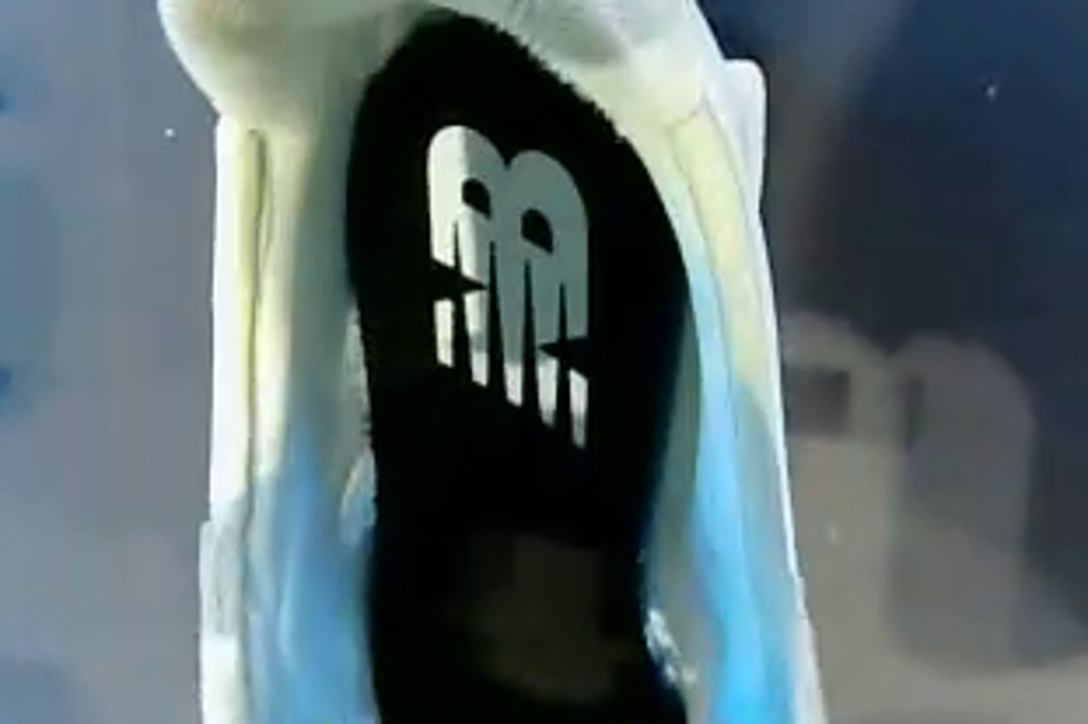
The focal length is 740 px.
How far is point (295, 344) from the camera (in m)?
0.105
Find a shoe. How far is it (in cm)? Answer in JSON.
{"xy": [502, 526], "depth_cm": 14.7}
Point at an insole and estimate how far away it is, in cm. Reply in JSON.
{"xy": [519, 278], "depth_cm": 13.0}
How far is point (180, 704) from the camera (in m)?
0.245
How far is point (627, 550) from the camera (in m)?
0.146
